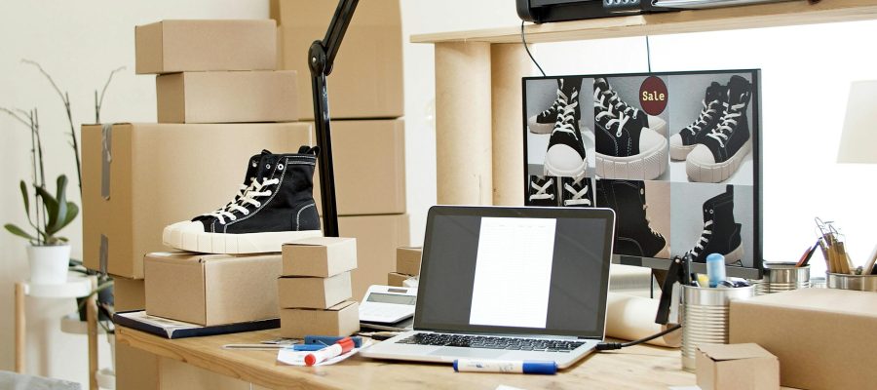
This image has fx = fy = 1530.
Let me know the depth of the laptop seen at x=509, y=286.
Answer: 239 centimetres
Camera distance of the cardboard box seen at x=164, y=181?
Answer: 298 centimetres
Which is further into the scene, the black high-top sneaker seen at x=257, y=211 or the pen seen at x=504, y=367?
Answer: the black high-top sneaker
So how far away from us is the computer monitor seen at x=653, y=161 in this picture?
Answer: 244 centimetres
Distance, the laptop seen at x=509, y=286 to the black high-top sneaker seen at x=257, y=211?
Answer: 49 centimetres
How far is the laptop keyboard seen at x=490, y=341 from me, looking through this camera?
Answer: 232 centimetres
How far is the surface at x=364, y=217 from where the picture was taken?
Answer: 382 centimetres
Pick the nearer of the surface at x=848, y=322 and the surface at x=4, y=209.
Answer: the surface at x=848, y=322
